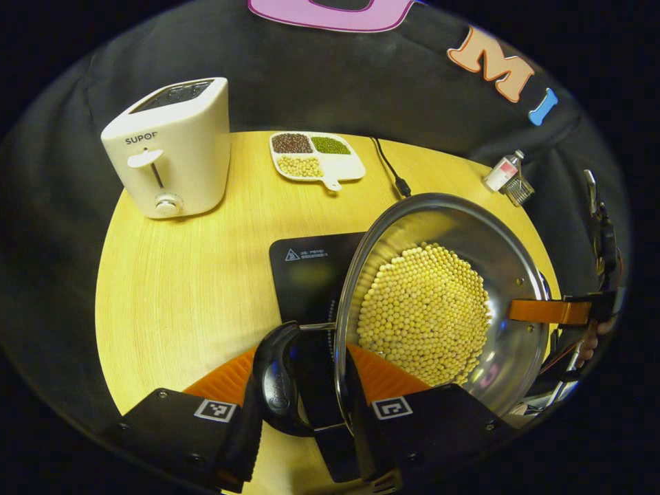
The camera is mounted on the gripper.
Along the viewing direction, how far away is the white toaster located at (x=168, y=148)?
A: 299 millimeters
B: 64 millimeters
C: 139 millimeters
C
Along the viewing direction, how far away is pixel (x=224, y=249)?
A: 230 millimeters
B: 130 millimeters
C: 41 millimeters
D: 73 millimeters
A
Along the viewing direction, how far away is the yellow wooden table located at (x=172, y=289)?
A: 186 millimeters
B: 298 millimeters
A
